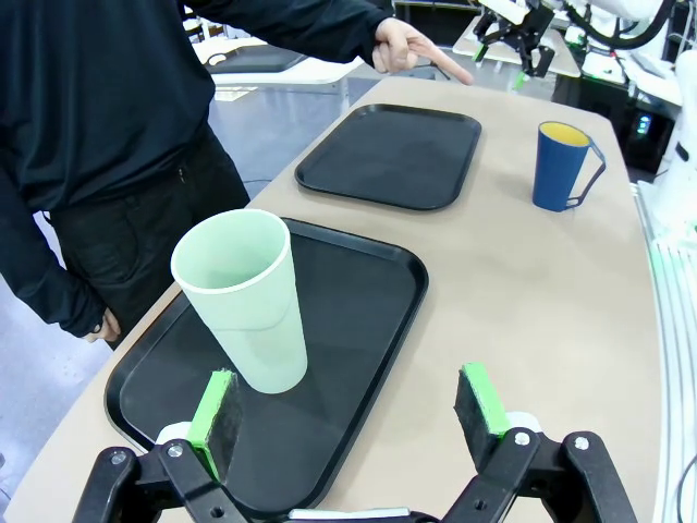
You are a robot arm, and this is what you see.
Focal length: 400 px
I need to know: is the dark blue mug seen at 560,165 over 80 centimeters from the camera? (yes/no)
No

Estimate how far from the lens the pale mint-green tumbler seen at 245,295 is. Report lengths in cm.
24.7 centimeters

Please tell me whether the spot at 436,385 or the spot at 72,402 is farther from the camera.
The spot at 72,402

